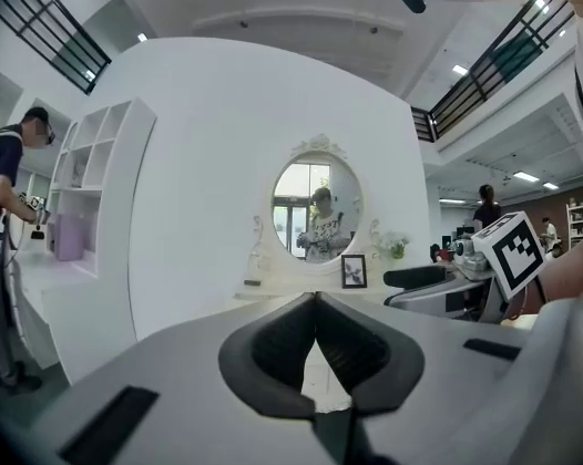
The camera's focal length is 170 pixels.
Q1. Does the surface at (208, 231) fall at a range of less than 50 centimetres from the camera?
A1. no

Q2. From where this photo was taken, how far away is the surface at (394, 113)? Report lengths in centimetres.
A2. around 85.2 centimetres

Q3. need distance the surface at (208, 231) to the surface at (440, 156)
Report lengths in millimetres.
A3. around 3979 millimetres

